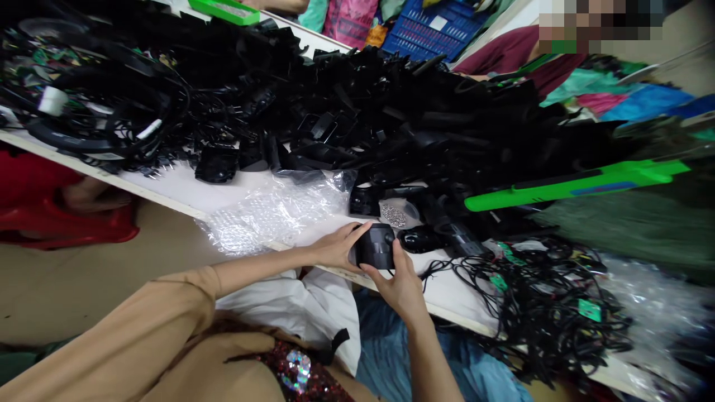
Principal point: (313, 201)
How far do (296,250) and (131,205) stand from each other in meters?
1.02

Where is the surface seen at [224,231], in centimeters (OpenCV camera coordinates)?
(-16.6, 7.4, 32.7)

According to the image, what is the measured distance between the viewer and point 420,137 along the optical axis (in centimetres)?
42.4

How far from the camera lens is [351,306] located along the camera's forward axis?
1.447 ft

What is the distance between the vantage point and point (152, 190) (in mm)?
352

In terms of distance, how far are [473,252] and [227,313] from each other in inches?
22.09

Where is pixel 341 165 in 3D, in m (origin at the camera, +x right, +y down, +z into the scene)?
(0.069, -0.113, 0.424)

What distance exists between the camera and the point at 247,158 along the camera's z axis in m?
0.43

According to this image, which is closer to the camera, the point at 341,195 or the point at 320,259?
the point at 320,259

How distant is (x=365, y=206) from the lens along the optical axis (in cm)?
42.9

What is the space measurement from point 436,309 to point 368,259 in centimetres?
21.6

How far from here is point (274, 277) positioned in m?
0.45

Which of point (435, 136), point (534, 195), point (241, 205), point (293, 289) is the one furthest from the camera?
point (293, 289)

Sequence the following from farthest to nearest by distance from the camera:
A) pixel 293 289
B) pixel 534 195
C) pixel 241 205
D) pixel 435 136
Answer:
pixel 293 289, pixel 435 136, pixel 241 205, pixel 534 195

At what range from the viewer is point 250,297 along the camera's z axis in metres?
0.40

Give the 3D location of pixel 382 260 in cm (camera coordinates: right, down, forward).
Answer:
(12.3, 13.7, 30.6)

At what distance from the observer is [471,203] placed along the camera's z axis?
314mm

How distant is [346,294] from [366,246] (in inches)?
9.37

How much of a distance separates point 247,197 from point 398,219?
14.27 inches

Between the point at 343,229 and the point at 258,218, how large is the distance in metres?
0.18

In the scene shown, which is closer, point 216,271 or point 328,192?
point 216,271

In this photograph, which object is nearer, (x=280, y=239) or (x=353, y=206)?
(x=280, y=239)

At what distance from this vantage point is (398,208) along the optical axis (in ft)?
1.50
